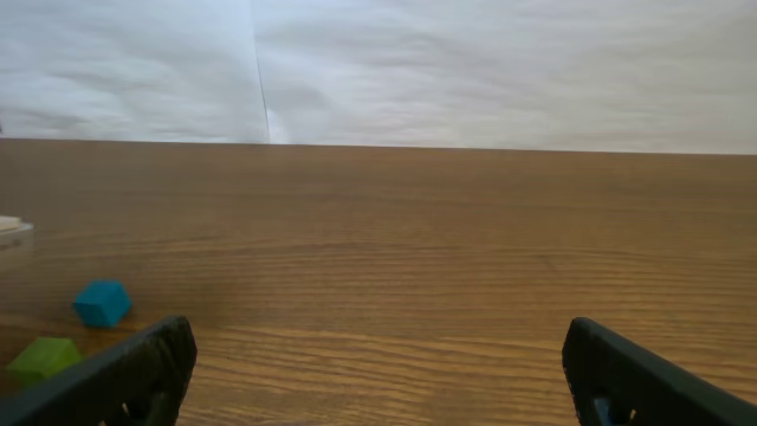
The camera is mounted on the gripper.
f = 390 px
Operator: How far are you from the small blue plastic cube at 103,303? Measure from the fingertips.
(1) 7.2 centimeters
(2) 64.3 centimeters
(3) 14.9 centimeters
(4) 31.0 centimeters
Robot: 4
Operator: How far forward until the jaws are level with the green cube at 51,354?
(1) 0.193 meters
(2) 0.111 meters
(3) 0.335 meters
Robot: 2
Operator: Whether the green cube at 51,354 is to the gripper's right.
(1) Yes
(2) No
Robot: 2
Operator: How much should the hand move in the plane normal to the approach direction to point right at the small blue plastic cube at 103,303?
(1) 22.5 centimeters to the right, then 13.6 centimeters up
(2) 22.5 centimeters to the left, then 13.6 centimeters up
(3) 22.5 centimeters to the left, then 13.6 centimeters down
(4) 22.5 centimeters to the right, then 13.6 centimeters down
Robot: 3
